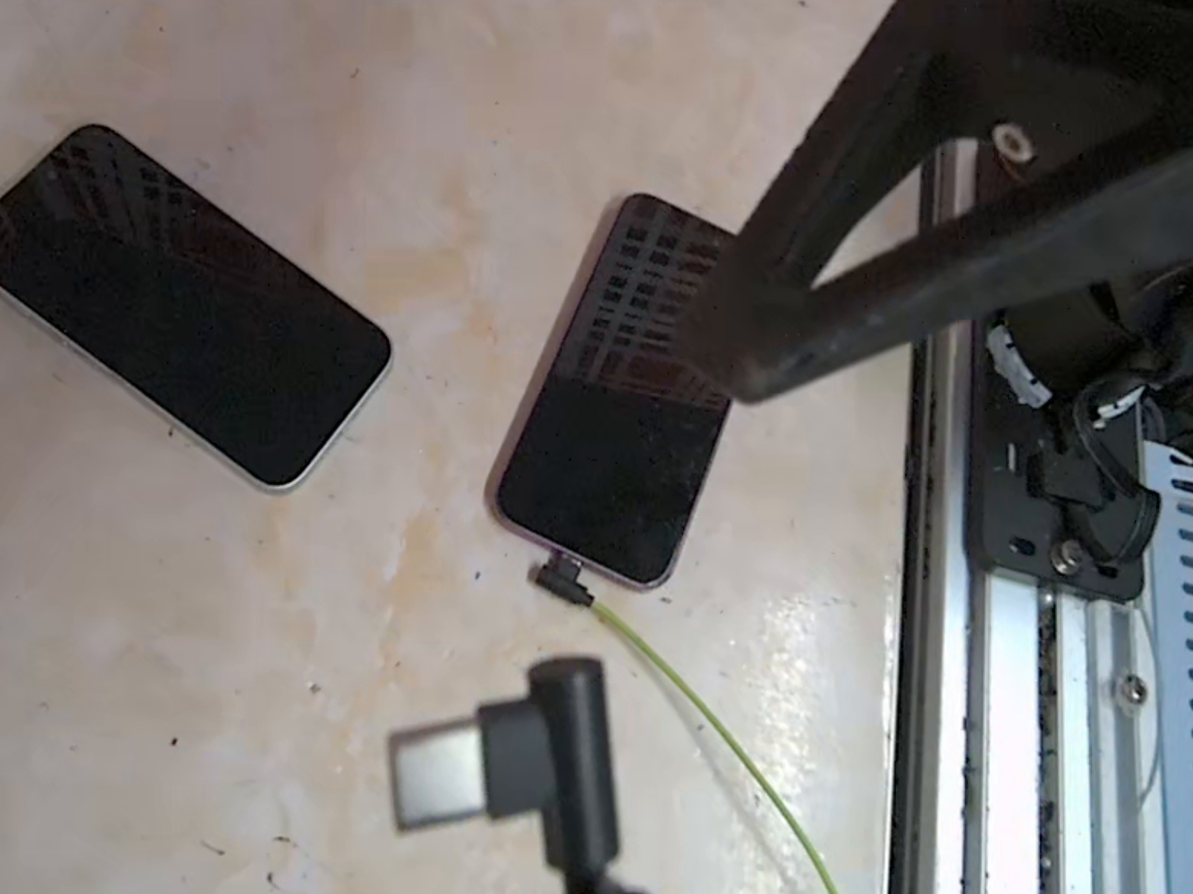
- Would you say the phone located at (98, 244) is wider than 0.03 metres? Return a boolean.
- True
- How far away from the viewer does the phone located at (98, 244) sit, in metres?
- Depth: 0.377 metres.
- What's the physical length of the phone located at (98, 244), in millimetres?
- 147 millimetres.
